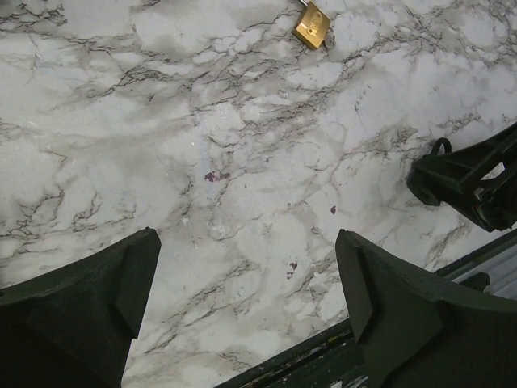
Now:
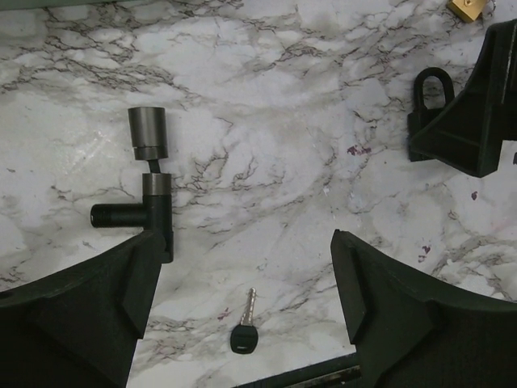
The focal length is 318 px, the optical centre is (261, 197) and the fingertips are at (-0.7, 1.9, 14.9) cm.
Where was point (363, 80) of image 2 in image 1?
[216, 105]
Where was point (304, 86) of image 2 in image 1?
[150, 112]
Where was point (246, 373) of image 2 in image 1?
out of view
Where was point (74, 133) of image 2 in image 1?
out of view
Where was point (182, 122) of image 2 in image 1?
out of view
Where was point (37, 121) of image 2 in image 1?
out of view
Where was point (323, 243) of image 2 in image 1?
[187, 275]
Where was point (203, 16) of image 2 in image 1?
[13, 32]
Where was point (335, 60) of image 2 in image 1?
[184, 84]
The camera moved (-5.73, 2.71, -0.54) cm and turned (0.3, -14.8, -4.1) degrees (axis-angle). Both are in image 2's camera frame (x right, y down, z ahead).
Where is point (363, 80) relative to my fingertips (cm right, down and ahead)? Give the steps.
Same point in image 1: (216, 105)
Lens distortion: small
Corrected for the turn = (216, 105) rotated by (-0.3, 14.8, 4.1) degrees = (305, 107)
Parallax in x = 305 - 363 = -58 px
Pixels from centre = 305 - 261 = 44 px
Depth = (focal length · move right - pixels from centre · move ahead) / parallax = (318 · (-5.73) - 44 · (-0.54)) / (-58) = (-1822.14 - (-23.76)) / (-58) = -1798.38 / (-58) = 31.0 cm
Right of the camera ≈ 10.1 cm
Down from the camera ≈ -11.6 cm
Offset = (right, down, depth) - fingertips = (10.1, -11.6, 31.0) - (-0.7, 1.9, 14.9) = (10.8, -13.5, 16.1) cm
Between the fingers? no
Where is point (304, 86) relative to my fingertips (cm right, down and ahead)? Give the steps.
Same point in image 1: (150, 112)
Lens distortion: small
Corrected for the turn = (150, 112) rotated by (-0.3, 14.8, 4.1) degrees = (242, 114)
Parallax in x = 242 - 304 = -62 px
Pixels from centre = 242 - 261 = -19 px
Depth = (focal length · move right - pixels from centre · move ahead) / parallax = (318 · (-5.73) - (-19) · (-0.54)) / (-62) = (-1822.14 - 10.26) / (-62) = -1832.4 / (-62) = 29.6 cm
Right of the camera = (x - centre x) · depth / focal length = (304 - 261) · 29.6 / 318 = 4.0 cm
Down from the camera = (y - centre y) · depth / focal length = (86 - 197) · 29.6 / 318 = -10.3 cm
Offset = (right, down, depth) - fingertips = (4.0, -10.3, 29.6) - (-0.7, 1.9, 14.9) = (4.7, -12.2, 14.7) cm
Between the fingers? no
